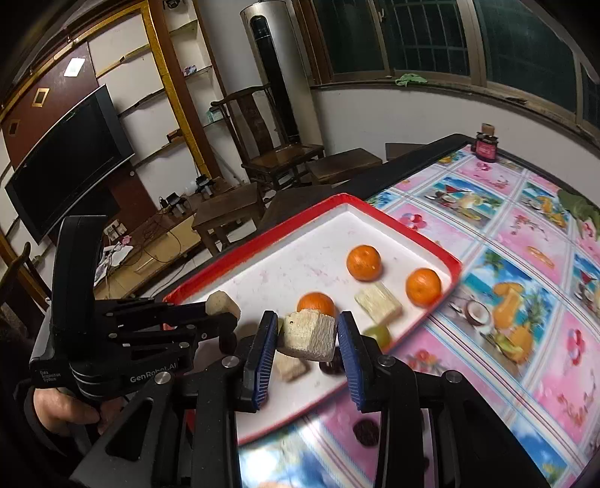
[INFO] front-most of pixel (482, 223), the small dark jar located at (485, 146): pixel (482, 223)
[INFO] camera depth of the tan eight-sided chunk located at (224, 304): 192 mm
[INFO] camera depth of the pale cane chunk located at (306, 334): 114 mm
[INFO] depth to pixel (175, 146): 1504 mm
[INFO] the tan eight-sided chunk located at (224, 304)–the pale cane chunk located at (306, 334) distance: 107 mm
